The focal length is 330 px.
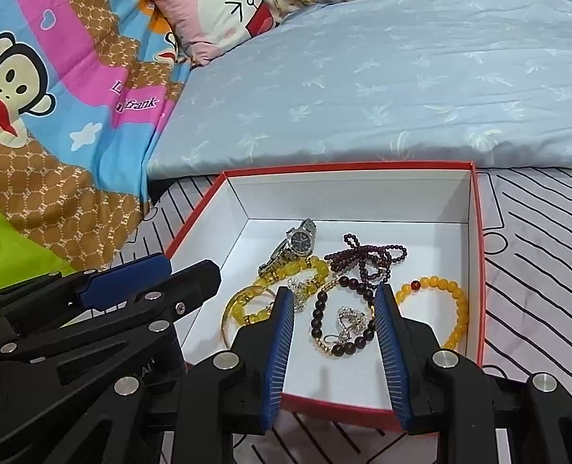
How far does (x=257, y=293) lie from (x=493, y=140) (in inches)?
10.32

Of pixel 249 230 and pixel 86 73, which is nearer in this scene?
pixel 249 230

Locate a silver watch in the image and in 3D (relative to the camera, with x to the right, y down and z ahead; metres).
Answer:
(296,244), at (0.009, 0.011, 0.291)

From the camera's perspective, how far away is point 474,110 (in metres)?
0.308

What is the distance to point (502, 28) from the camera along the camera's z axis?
0.479 m

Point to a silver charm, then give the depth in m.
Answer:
(345,325), 0.233 m

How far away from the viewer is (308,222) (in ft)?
1.003

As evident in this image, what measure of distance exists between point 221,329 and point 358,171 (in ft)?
0.559

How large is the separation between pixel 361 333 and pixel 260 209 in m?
0.166

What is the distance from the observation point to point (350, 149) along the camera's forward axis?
1.081 feet

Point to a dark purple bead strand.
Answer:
(369, 257)

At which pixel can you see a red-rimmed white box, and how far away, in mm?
(480, 263), 162 mm

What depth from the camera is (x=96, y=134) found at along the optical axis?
471 mm

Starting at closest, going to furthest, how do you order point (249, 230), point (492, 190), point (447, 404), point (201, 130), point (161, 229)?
1. point (447, 404)
2. point (492, 190)
3. point (249, 230)
4. point (161, 229)
5. point (201, 130)

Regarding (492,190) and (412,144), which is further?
(412,144)

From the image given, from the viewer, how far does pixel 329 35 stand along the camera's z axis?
2.164 ft

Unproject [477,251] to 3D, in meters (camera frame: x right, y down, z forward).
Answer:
(0.114, 0.013, 0.177)

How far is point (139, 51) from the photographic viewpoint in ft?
2.099

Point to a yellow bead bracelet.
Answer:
(277, 279)

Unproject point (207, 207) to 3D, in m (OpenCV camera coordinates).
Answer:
(-0.072, -0.022, 0.300)

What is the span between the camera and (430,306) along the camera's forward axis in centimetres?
21.9

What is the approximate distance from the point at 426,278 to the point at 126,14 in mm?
845

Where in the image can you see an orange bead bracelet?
(439, 300)
